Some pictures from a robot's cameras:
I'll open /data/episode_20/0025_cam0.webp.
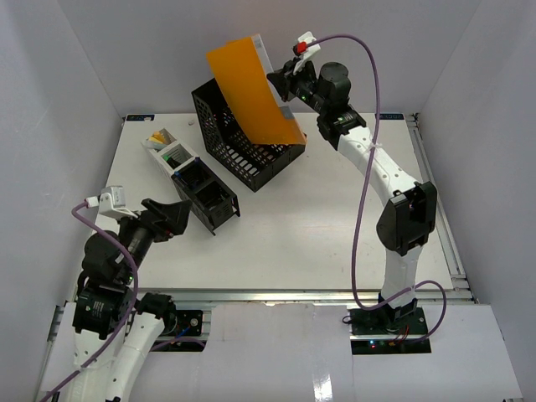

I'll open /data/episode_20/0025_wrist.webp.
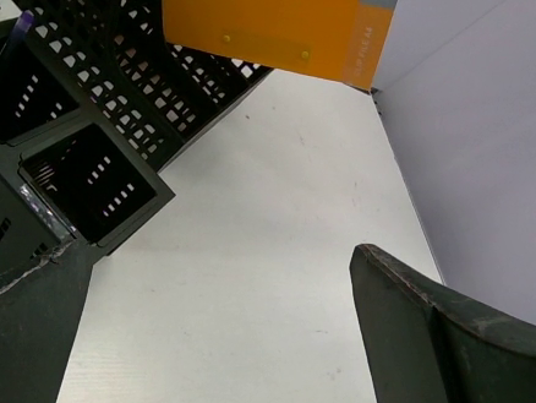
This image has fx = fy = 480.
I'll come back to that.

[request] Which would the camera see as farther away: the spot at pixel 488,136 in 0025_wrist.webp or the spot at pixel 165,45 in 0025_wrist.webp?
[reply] The spot at pixel 488,136 in 0025_wrist.webp is the farther one.
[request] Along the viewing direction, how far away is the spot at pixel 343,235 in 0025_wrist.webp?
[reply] About 74.7 cm from the camera.
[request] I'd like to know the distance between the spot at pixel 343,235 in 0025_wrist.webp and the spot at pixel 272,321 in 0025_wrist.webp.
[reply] Straight line: 22.5 cm.
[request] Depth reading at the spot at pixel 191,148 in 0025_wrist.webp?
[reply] Depth: 61.9 cm.
